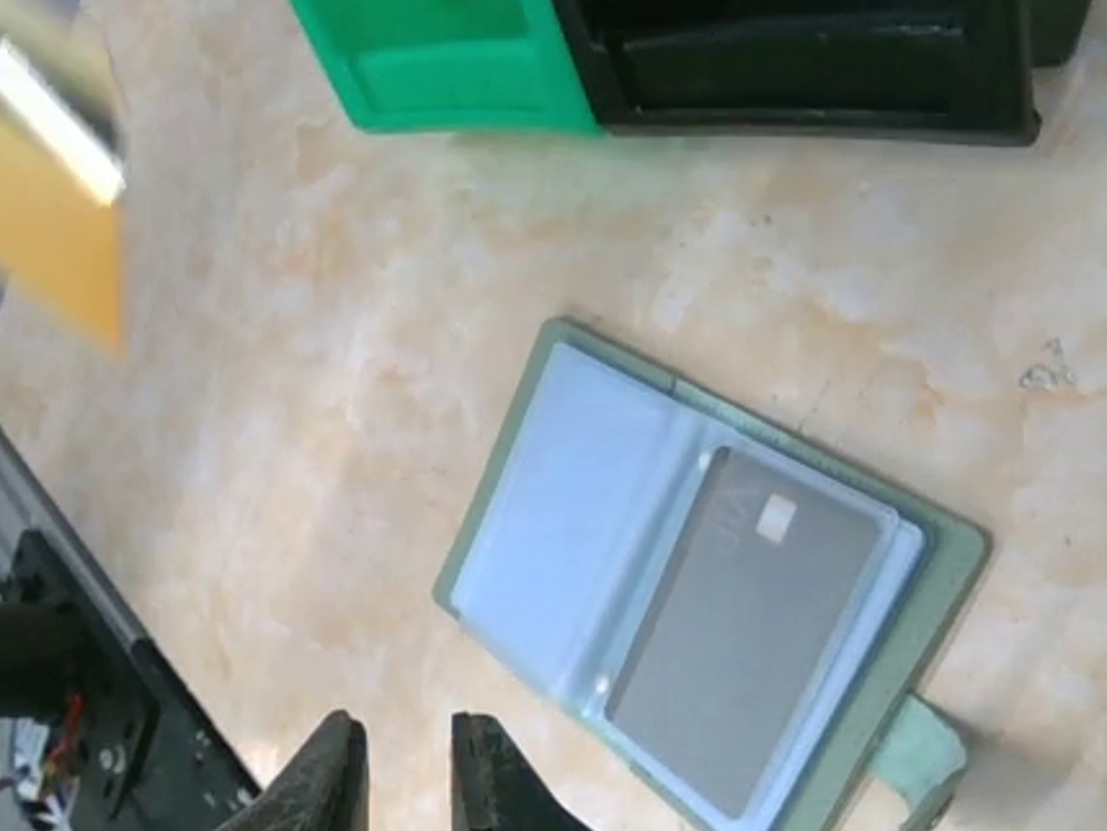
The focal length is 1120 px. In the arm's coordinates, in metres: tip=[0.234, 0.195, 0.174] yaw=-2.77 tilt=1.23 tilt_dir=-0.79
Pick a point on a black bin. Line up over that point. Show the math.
Black bin: at (886, 42)
Going straight down, the gripper lands at: (938, 753)
Offset right in the picture ≈ 0.022 m, ignoring height (the point only appears left of the landing spot because of the viewpoint)
Offset up in the picture ≈ 0.146 m
Picture right, in the arm's axes = (cos(yaw), sin(yaw)) = (cos(-2.77), sin(-2.77)) = (-0.932, -0.363)
Picture up, in the arm's axes = (-sin(yaw), cos(yaw)) = (0.363, -0.932)
Move = offset right × picture right + offset up × picture up = 0.022 × (-0.932, -0.363) + 0.146 × (0.363, -0.932) = (0.032, -0.144) m
New position = tip + move = (0.234, 0.195) + (0.032, -0.144) = (0.266, 0.051) m
Distance to move = √(0.032² + (-0.144)²) = 0.148 m
Lined up before the move (within 0.02 m)? 0.148 ≥ 0.02, so no
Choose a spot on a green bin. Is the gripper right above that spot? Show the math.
Green bin: at (429, 21)
Going straight down, the gripper lands at: (938, 753)
Offset right in the picture ≈ -0.118 m
Offset up in the picture ≈ 0.225 m
Picture right, in the arm's axes = (cos(yaw), sin(yaw)) = (cos(-2.77), sin(-2.77)) = (-0.932, -0.363)
Picture up, in the arm's axes = (-sin(yaw), cos(yaw)) = (0.363, -0.932)
Move = offset right × picture right + offset up × picture up = -0.118 × (-0.932, -0.363) + 0.225 × (0.363, -0.932) = (0.192, -0.167) m
New position = tip + move = (0.234, 0.195) + (0.192, -0.167) = (0.426, 0.028) m
Distance to move = √(0.192² + (-0.167)²) = 0.254 m
Lined up (within 0.02 m)? 0.254 ≥ 0.02, so no
